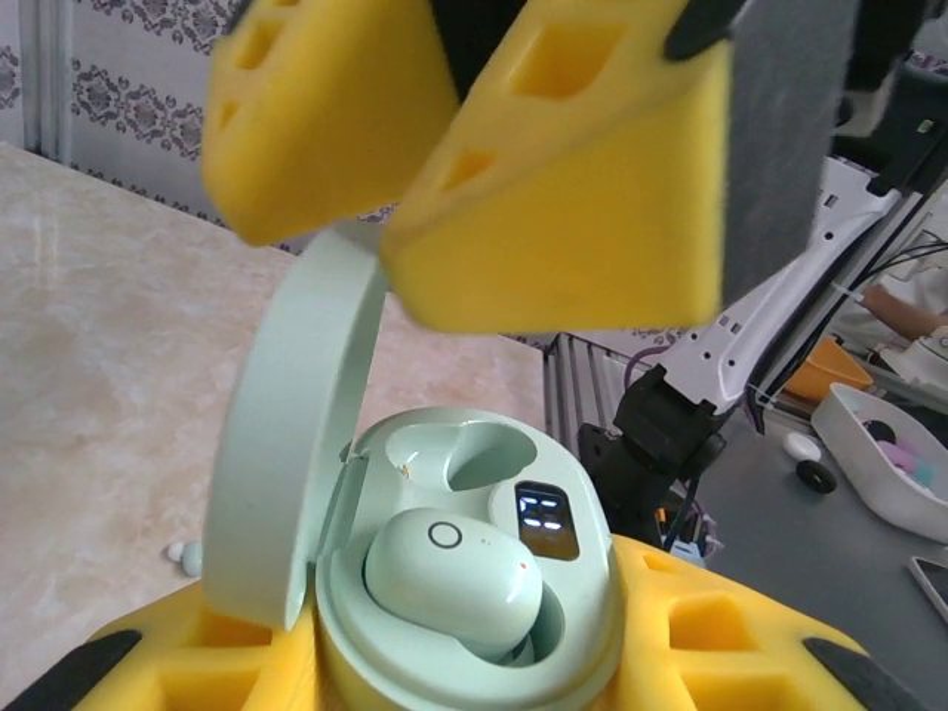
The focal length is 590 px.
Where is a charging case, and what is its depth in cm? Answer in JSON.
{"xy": [304, 496], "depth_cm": 6.0}
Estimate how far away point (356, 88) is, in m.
0.103
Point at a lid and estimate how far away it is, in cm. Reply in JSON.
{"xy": [301, 388], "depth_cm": 6.2}
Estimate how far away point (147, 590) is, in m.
0.339
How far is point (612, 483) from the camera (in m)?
0.536
